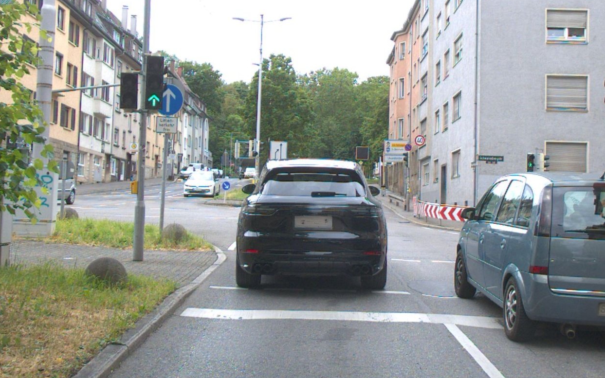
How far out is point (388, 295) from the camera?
31.9ft

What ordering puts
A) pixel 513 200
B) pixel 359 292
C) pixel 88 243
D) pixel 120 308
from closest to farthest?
pixel 120 308 → pixel 513 200 → pixel 359 292 → pixel 88 243

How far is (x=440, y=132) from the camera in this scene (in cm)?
4386

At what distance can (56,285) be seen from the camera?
26.8 ft

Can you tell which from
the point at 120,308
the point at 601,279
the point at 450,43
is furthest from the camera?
the point at 450,43

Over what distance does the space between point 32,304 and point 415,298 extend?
4.48 metres

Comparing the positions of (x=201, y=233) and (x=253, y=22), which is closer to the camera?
(x=201, y=233)

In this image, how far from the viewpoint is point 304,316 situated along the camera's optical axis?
846 cm

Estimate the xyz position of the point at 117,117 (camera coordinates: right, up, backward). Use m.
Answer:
(-16.71, 6.19, -71.05)

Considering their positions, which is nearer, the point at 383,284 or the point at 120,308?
the point at 120,308

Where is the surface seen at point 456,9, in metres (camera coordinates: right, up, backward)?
(7.92, 8.82, -39.96)

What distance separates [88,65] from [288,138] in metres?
17.1

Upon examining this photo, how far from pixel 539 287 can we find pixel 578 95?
91.7 ft

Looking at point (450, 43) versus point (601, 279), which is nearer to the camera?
point (601, 279)

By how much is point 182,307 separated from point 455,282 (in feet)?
14.6

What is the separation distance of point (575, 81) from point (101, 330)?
29922mm

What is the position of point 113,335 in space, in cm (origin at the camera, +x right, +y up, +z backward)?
(-156, -116, -659)

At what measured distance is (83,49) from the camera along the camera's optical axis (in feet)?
197

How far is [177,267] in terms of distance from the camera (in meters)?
11.9

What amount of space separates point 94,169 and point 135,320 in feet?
194

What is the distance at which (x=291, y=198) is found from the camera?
9385 mm

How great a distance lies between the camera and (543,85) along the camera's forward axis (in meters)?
32.9

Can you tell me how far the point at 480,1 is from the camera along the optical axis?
110 ft
